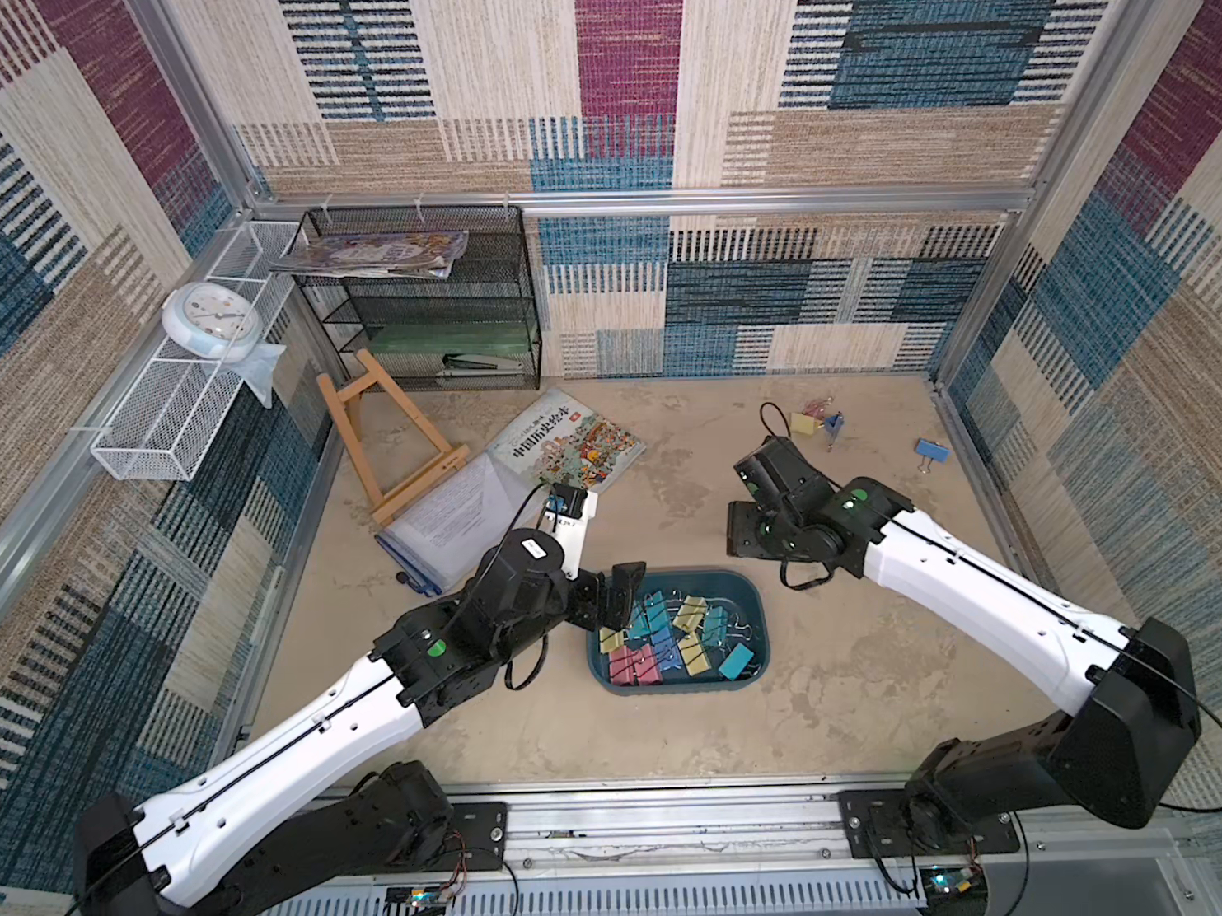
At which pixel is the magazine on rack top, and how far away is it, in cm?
(429, 255), 88.4 cm
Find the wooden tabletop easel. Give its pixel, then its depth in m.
(382, 510), 0.993 m
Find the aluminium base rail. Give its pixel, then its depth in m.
(695, 846), 0.740 m
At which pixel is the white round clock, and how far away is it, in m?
(227, 324), 0.772 m
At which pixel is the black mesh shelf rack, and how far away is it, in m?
(472, 327), 1.105 m
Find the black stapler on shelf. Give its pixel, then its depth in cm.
(453, 361), 112.4 cm
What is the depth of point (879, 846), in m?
0.733
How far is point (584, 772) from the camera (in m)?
0.798
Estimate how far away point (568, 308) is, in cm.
113.7
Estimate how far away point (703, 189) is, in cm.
96.3
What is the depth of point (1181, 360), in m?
0.735
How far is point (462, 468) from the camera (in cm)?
108.2
